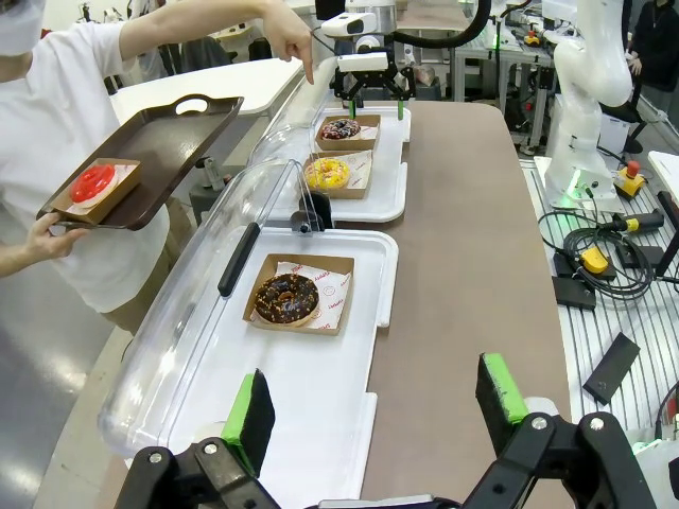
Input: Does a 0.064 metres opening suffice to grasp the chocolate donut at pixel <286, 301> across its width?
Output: no
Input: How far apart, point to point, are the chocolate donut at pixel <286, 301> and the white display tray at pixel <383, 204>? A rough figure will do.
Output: Around 0.27 metres.
